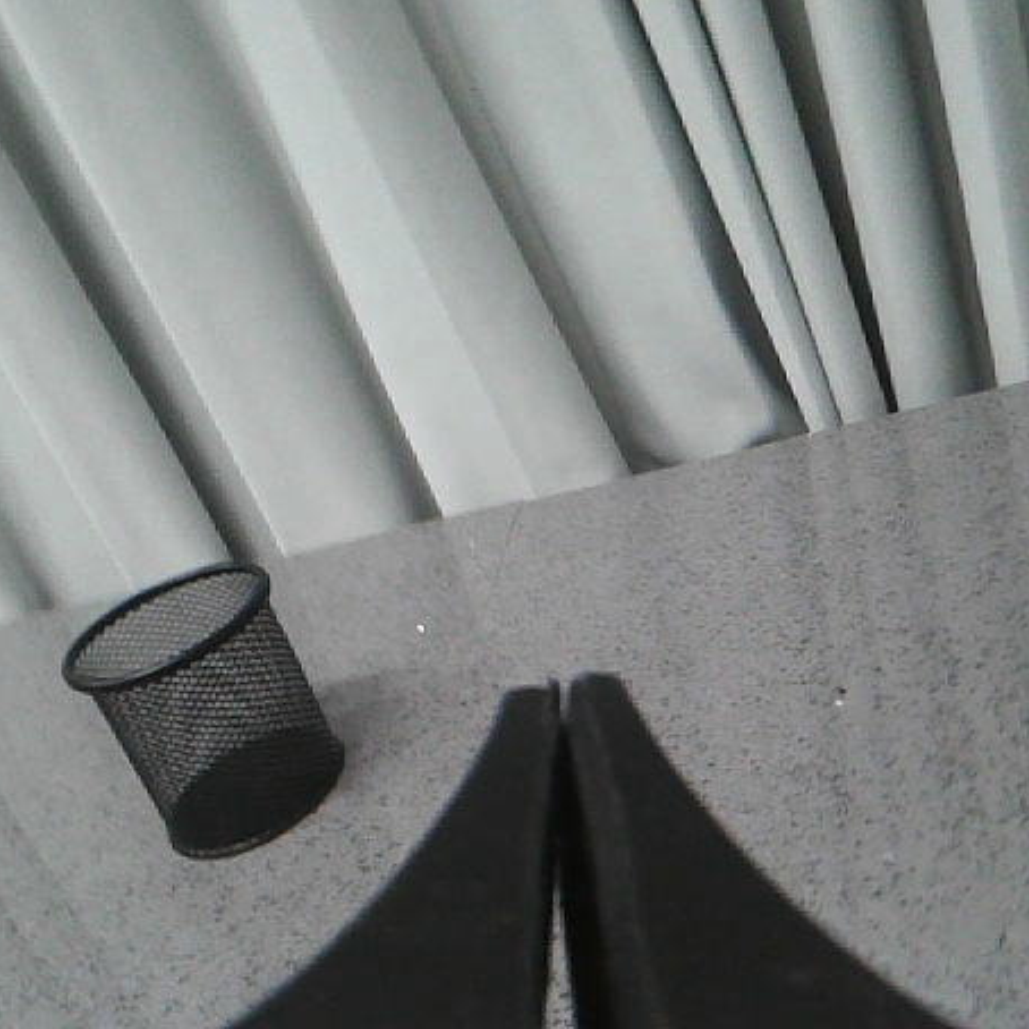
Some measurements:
Q1. What's the depth to the bucket?
[A] 301 mm
[B] 447 mm
[C] 663 mm
A1. [B]

Q2. longest dimension the bucket
[A] 63 mm
[B] 124 mm
[C] 32 mm
[D] 243 mm
A2. [B]

